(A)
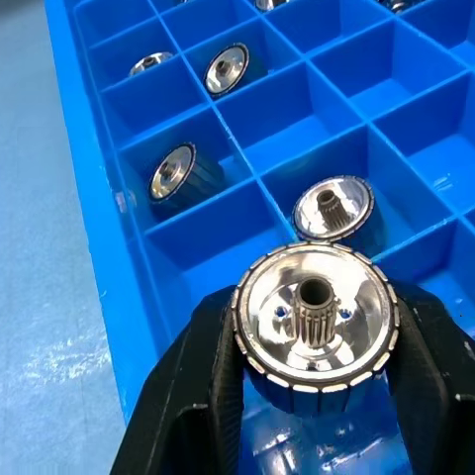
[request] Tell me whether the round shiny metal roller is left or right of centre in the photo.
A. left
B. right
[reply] B
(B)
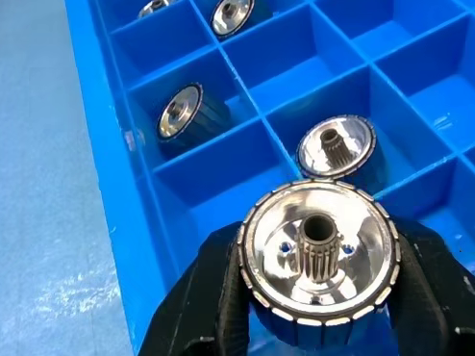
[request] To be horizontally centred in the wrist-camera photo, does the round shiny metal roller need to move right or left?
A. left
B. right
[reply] A
